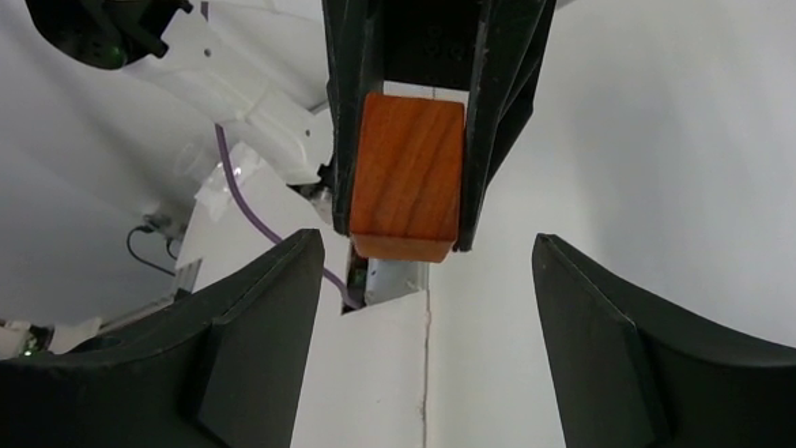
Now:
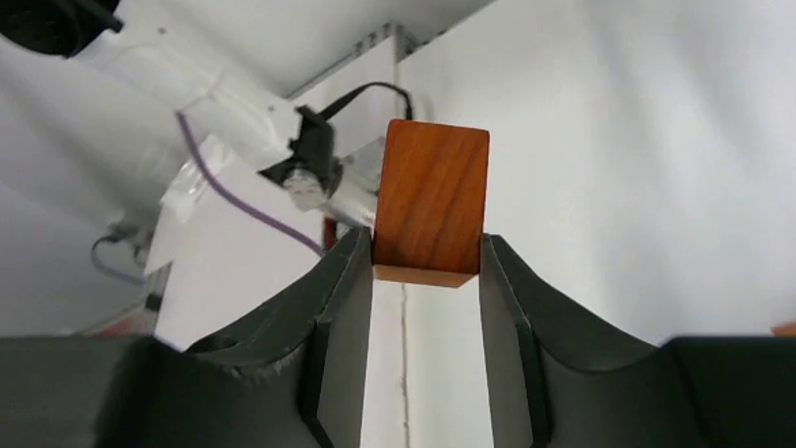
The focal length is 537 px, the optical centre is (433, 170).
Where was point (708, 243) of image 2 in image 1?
[751, 295]
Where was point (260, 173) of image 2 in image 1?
[289, 186]
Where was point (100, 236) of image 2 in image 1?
[135, 225]
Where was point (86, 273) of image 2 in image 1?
[120, 260]
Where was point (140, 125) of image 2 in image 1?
[180, 122]
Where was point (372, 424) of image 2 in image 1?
[388, 447]
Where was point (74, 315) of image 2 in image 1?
[107, 299]
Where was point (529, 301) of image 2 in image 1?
on the gripper
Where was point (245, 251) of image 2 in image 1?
hidden
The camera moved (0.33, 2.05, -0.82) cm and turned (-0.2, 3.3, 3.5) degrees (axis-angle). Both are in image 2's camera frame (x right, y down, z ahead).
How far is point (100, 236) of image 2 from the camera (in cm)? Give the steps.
Same point in image 1: (135, 225)
Lens distortion: small
Without the rotation = (135, 225) rotated by (0.2, -3.3, -3.5) degrees = (97, 245)
Disparity in y = 245 - 236 = 9 px, too small to triangulate
Depth by eye ≈ 123.5 cm
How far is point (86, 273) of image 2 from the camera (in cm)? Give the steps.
Same point in image 1: (120, 260)
Lens distortion: small
Without the rotation = (120, 260) rotated by (0.2, -3.3, -3.5) degrees = (84, 282)
Disparity in y = 282 - 273 = 9 px, too small to triangulate
Depth by eye ≈ 131.6 cm
